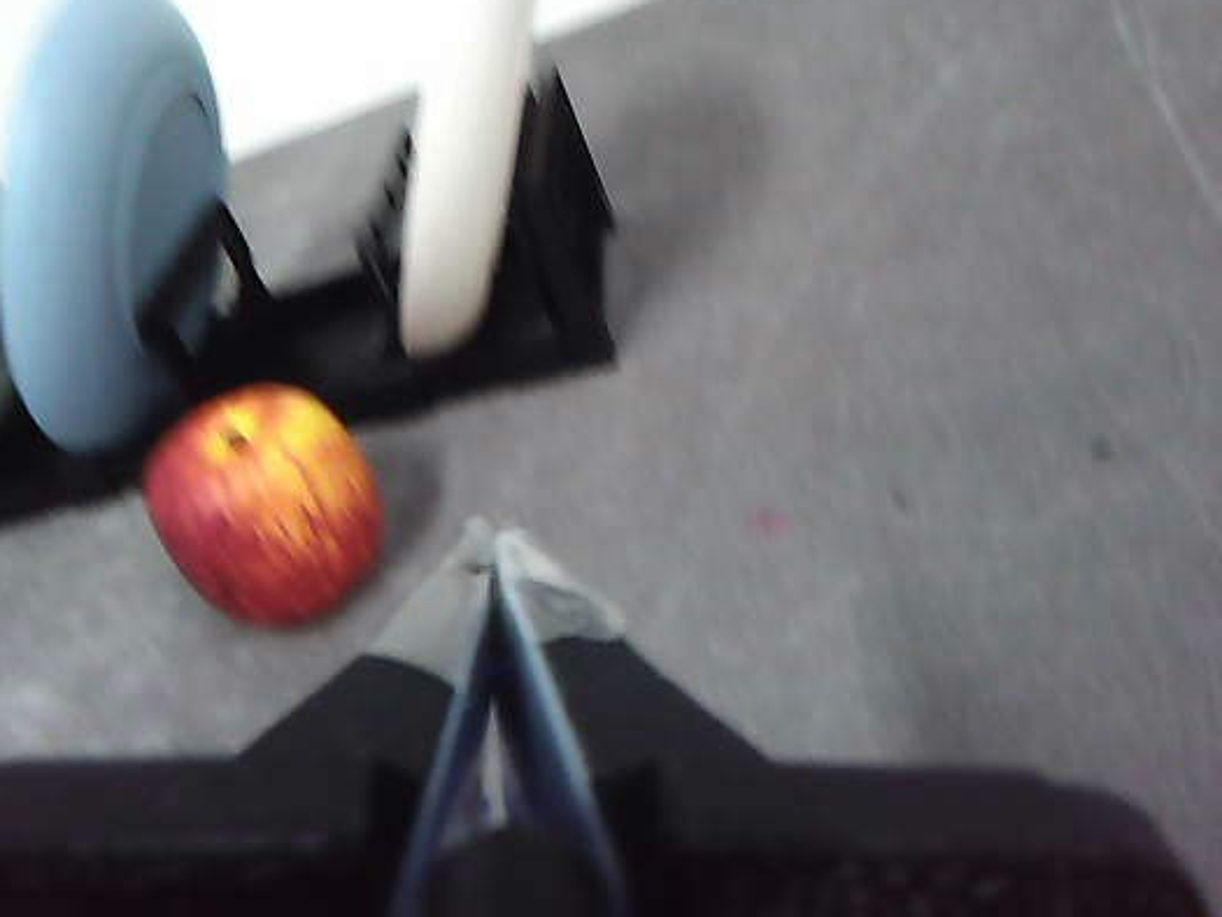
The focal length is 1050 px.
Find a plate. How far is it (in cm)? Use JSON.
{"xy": [117, 161], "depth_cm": 37.4}
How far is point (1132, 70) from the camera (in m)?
0.424
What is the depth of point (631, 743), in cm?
8.2
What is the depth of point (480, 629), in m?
0.107
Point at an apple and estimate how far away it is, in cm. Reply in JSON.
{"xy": [261, 492], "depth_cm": 32.5}
